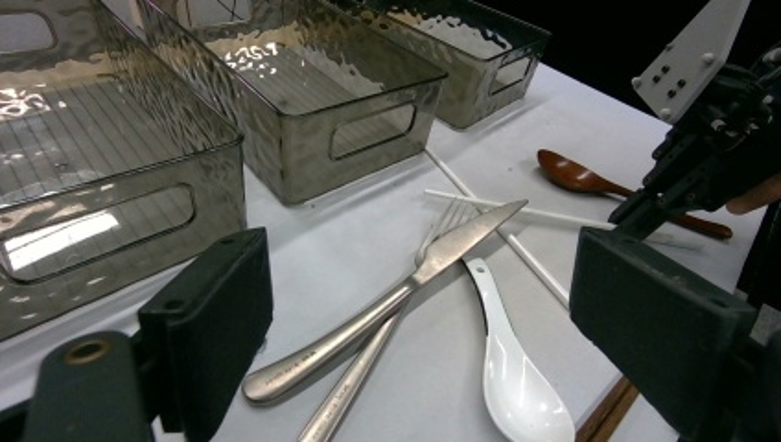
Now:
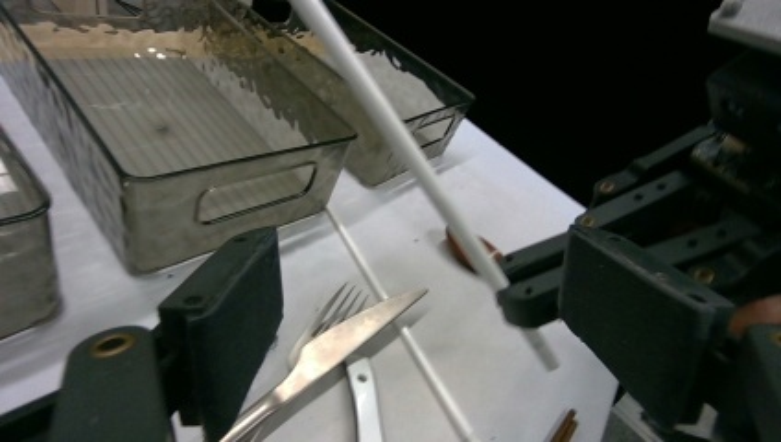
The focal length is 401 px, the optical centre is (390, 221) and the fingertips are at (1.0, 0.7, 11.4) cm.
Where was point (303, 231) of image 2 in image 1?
[408, 168]
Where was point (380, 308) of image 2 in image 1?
[488, 216]
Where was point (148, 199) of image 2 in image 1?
[298, 136]
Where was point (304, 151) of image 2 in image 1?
[407, 91]
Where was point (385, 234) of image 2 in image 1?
[481, 167]
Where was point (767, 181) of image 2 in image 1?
out of view
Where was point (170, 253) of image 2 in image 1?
[313, 186]
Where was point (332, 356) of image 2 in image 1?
[452, 253]
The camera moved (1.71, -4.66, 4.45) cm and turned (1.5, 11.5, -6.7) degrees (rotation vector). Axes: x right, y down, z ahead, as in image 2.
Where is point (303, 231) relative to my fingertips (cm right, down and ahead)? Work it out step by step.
In image 1: (408, 168)
Lens distortion: small
Corrected for the turn = (408, 168) rotated by (-1.5, -11.5, 6.7) degrees = (333, 176)
Disparity in y = 176 - 231 = -55 px
Pixels from centre = 176 - 221 = -45 px
Depth = (focal length * move down - pixels from centre * move ahead) / disparity = (401 * (-4.66) - (-45) * 4.45) / (-55) = (-1868.66 - (-200.25)) / (-55) = -1668.41 / (-55) = 30.3 cm
Right of the camera = (x - centre x) * depth / focal length = (303 - 390) * 30.3 / 401 = -6.6 cm
Down from the camera = (y - centre y) * depth / focal length = (231 - 221) * 30.3 / 401 = 0.8 cm
Offset = (right, down, depth) - fingertips = (-6.6, 0.8, 30.3) - (1.0, 0.7, 11.4) = (-7.6, 0.1, 18.9) cm
Would closing now pinch that exact spot? no
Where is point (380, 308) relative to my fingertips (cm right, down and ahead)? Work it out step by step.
In image 1: (488, 216)
Lens distortion: small
Corrected for the turn = (488, 216) rotated by (-1.5, -11.5, 6.7) degrees = (405, 233)
Disparity in y = 233 - 308 = -75 px
Pixels from centre = 233 - 221 = 12 px
Depth = (focal length * move down - pixels from centre * move ahead) / disparity = (401 * (-4.66) - 12 * 4.45) / (-75) = (-1868.66 - 53.4) / (-75) = -1922.06 / (-75) = 25.6 cm
Right of the camera = (x - centre x) * depth / focal length = (380 - 390) * 25.6 / 401 = -0.6 cm
Down from the camera = (y - centre y) * depth / focal length = (308 - 221) * 25.6 / 401 = 5.6 cm
Offset = (right, down, depth) - fingertips = (-0.6, 5.6, 25.6) - (1.0, 0.7, 11.4) = (-1.6, 4.9, 14.2) cm
Would closing now pinch that exact spot? no
